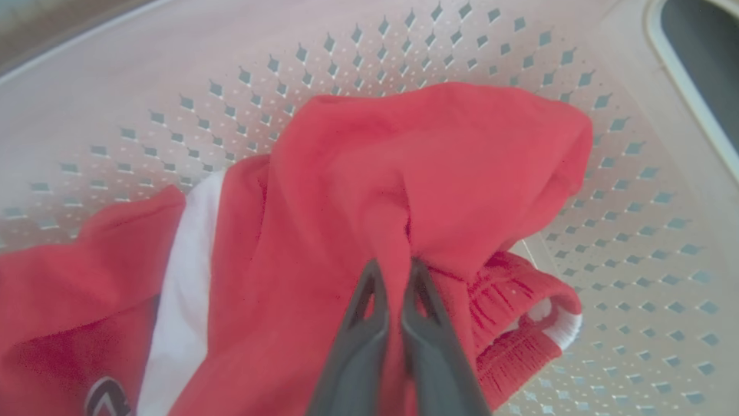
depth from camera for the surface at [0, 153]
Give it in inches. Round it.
~6 inches
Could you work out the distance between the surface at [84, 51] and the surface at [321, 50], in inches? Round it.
~4 inches
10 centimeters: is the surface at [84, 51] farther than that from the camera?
yes
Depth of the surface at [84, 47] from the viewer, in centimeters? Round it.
~14 centimeters
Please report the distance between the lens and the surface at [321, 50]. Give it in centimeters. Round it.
~20 centimeters
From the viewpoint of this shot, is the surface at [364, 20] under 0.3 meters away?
yes
